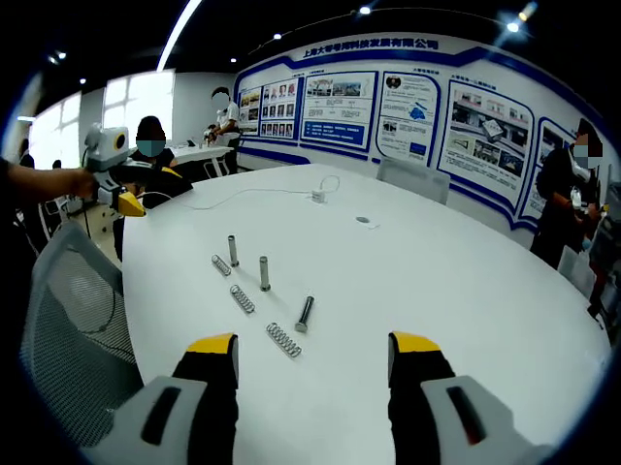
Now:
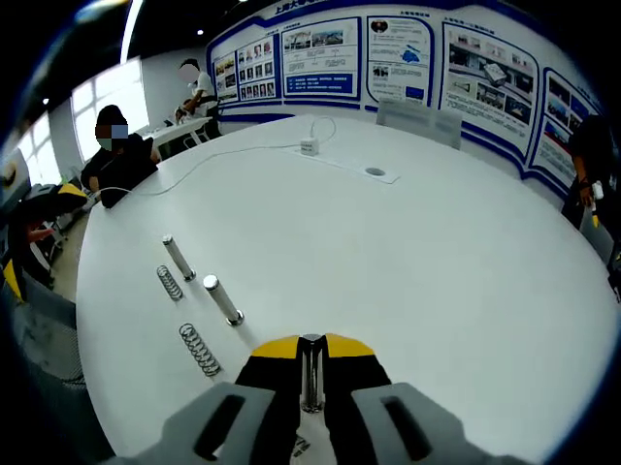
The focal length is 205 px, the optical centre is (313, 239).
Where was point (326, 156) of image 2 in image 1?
[329, 205]
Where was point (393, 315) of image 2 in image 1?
[356, 297]
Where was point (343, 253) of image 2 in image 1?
[331, 265]
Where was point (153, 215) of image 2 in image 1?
[199, 224]
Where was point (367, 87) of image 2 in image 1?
[376, 140]
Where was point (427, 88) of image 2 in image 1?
[429, 145]
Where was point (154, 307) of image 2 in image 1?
[208, 278]
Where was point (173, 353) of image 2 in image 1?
[222, 303]
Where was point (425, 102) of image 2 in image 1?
[426, 158]
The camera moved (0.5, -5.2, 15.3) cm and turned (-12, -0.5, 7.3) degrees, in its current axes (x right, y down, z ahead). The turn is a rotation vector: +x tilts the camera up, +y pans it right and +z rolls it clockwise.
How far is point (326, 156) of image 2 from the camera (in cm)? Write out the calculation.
Match in image 1: (329, 205)
Lens distortion: small
Corrected for the turn = (329, 205) rotated by (12, 0.5, -7.3) degrees = (324, 157)
Parallax in x = 324 - 326 = -2 px, too small to triangulate
Depth by eye ≈ 45.3 cm
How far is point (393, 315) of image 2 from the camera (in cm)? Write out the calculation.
Match in image 1: (356, 297)
Lens distortion: too large to triangulate
Depth by eye ≈ 16.5 cm
